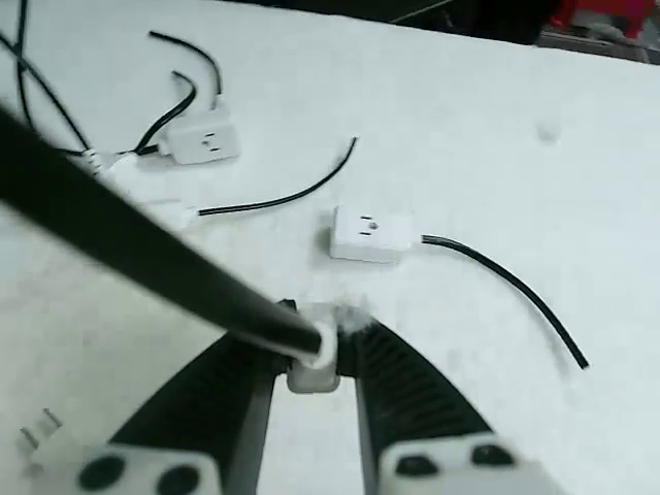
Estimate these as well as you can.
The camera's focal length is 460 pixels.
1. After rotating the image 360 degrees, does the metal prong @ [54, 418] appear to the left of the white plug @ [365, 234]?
yes
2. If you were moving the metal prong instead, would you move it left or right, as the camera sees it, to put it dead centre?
right
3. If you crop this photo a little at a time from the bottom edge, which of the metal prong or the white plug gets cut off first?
the metal prong
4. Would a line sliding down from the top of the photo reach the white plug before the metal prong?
yes
